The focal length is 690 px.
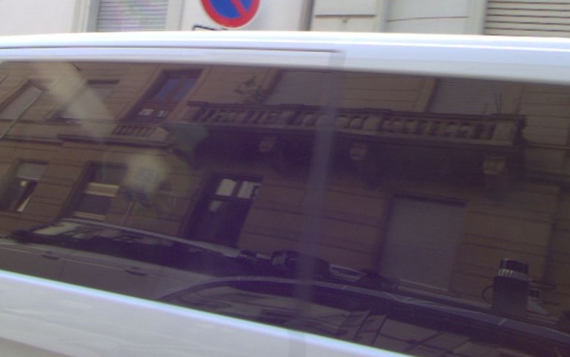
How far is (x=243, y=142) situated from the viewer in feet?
4.96

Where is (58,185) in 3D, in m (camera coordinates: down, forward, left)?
(0.01, 1.57, 0.53)

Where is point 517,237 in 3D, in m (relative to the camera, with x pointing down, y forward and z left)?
(0.10, 1.26, -0.40)

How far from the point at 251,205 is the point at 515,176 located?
1.72ft

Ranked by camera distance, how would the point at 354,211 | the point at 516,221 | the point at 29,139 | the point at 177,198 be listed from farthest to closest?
1. the point at 29,139
2. the point at 177,198
3. the point at 354,211
4. the point at 516,221

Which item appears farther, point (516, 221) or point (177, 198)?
point (177, 198)

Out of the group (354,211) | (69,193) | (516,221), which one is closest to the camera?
(516,221)

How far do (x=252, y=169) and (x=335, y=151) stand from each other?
19cm

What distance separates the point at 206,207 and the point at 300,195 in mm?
271

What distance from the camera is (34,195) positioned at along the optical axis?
1.69 meters

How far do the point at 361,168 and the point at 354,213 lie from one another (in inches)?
3.5

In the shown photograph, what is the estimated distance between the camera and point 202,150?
1.49 meters

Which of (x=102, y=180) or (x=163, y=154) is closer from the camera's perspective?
(x=163, y=154)

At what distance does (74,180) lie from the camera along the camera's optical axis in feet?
5.53

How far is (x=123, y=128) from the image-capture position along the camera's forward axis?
1.68 meters

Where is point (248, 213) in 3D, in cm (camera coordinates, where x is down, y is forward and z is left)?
(8, 158, 9)

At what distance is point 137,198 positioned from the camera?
1.63 m

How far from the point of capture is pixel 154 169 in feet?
5.39

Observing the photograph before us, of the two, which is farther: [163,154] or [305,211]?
[163,154]

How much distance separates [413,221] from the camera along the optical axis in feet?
4.36

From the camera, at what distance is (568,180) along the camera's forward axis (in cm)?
124

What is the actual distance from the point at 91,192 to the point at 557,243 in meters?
1.02

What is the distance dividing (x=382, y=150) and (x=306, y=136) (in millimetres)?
164
